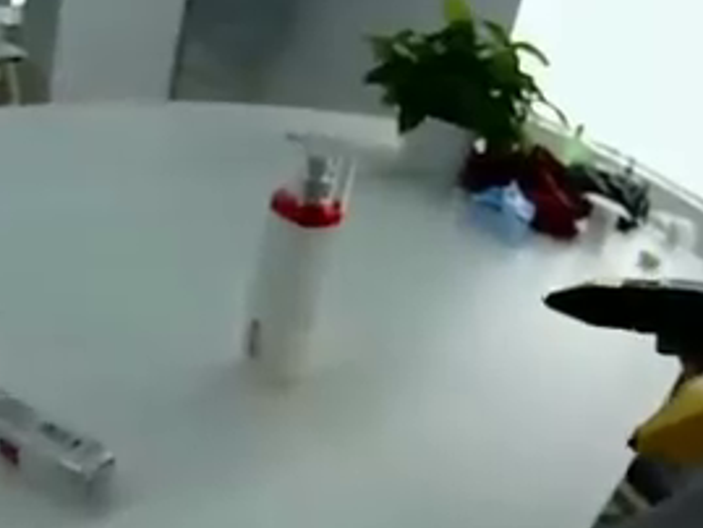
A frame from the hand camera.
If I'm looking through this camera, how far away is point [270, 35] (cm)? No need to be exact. The depth is 307 centimetres.
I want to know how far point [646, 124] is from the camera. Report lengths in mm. Approximately 2061 millimetres.
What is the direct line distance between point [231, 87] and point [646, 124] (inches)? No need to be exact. Roughly 94 inches in a straight line.
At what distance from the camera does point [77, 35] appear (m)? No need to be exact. Point [77, 35] sits about 2.33 metres away.
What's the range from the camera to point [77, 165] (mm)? 684 millimetres or so.
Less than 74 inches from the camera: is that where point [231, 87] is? no
